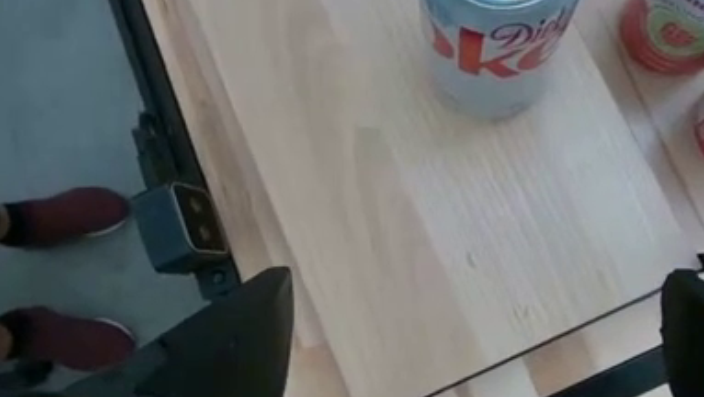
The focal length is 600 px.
Taking depth into account, what's the distance between the point at [476, 11] and the point at [590, 0] in inches?

My estimate is 7.7 inches.

From the camera, how far is the point at [590, 0] in inches?

14.4 inches.

Measure how far the point at [245, 300] and the point at [109, 236] are from each other. [inches]

I'd say 50.6 inches.

In terms of distance from the camera, does the point at [245, 300] exceed the point at [114, 254]?

No

Compare the depth of the point at [287, 219] and the point at [476, 11]. Which is farther?

The farther one is the point at [287, 219].

Distance from the point at [287, 219] to the point at [114, 254] in inches?

About 41.0 inches, straight-line.

What depth does the camera see the point at [361, 175] at in inches?

Looks like 12.9 inches.

